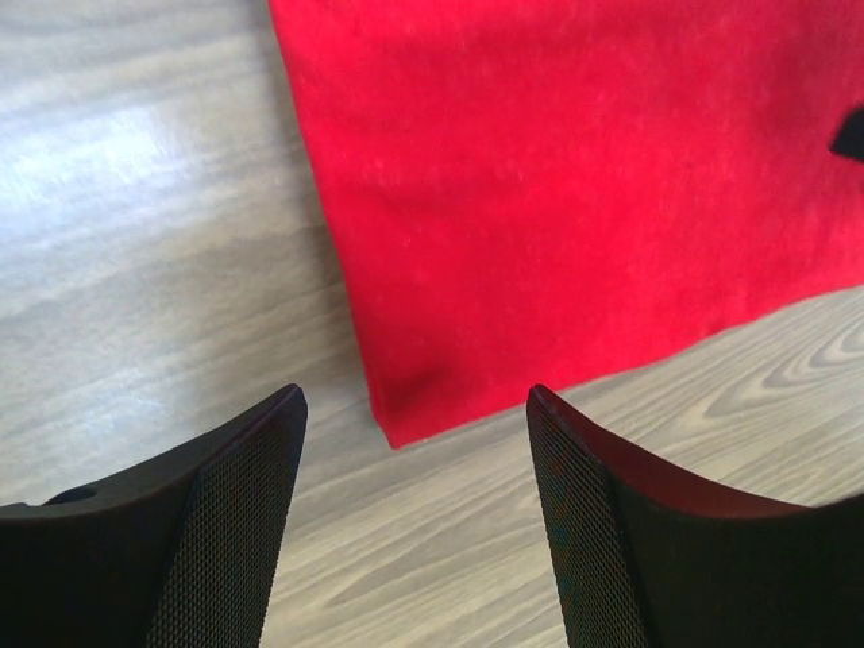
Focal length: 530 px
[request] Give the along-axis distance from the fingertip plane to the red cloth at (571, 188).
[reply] 66 mm
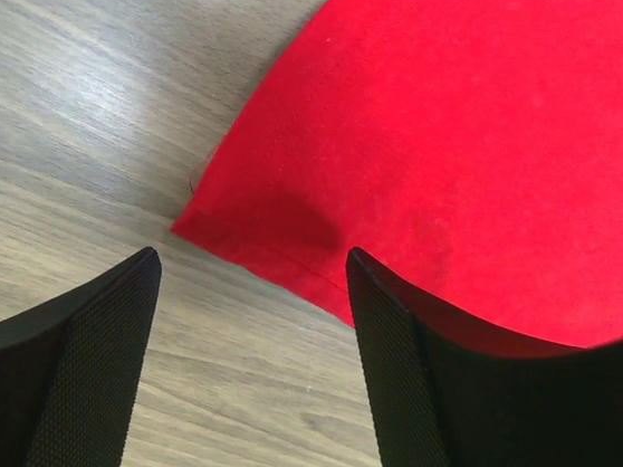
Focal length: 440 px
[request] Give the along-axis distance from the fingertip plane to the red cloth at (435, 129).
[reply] 29 mm
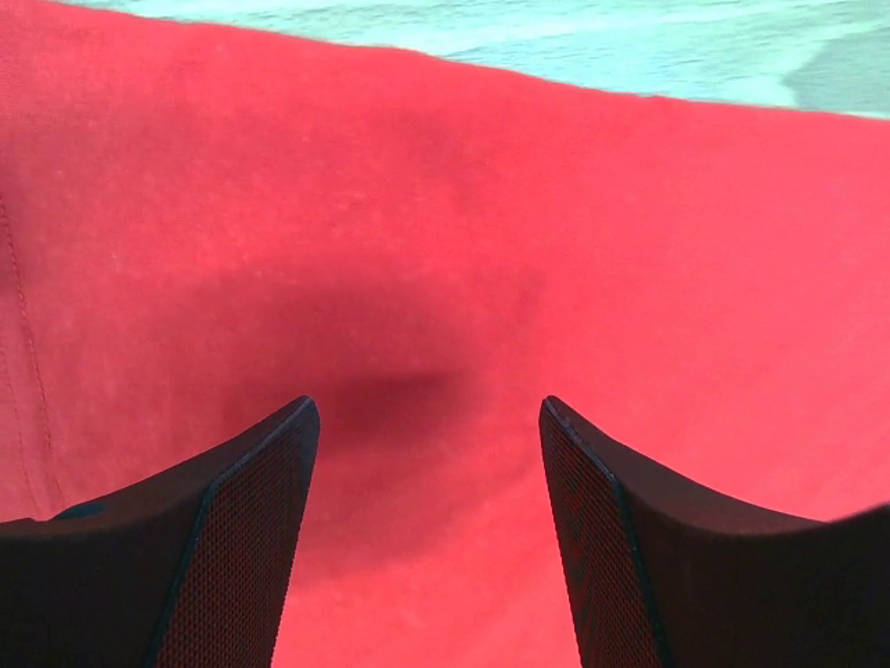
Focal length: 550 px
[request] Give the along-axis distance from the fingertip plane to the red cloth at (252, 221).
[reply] 38 mm
